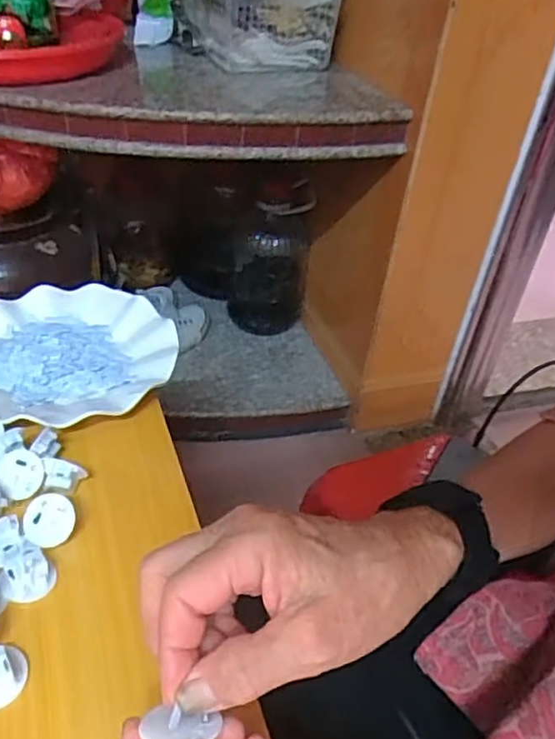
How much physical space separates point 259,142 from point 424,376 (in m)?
0.551

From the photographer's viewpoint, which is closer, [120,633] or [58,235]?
[120,633]

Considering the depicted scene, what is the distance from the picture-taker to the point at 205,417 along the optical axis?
116.8 cm

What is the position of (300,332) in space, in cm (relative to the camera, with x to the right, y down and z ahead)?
(4.6, -7.6, 137.4)

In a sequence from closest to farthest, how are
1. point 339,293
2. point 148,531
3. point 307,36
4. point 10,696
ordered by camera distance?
point 10,696 < point 148,531 < point 307,36 < point 339,293

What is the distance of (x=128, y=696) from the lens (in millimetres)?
332

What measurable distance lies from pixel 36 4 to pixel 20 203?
0.305 meters

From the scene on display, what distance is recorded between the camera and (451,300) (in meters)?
1.154

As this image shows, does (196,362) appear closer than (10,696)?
No

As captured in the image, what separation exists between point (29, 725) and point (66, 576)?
0.280 ft

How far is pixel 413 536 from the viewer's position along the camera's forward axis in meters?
0.289

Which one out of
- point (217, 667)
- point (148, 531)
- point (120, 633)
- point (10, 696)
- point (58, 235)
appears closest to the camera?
point (217, 667)

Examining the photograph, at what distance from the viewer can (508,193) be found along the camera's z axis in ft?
3.331

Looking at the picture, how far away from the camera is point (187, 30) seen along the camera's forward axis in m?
1.099

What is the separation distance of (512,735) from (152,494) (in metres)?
0.254

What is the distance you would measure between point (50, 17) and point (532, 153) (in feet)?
2.414

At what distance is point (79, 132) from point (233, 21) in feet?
0.947

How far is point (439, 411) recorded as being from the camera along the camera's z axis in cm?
128.6

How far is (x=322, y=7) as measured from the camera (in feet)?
3.237

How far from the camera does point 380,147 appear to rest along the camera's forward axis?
918 millimetres

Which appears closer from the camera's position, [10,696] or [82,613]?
[10,696]

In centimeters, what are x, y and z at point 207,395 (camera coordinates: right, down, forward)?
(-13.6, 5.0, 121.7)

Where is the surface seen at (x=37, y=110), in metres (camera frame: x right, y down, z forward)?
(-0.325, -0.349, 0.860)
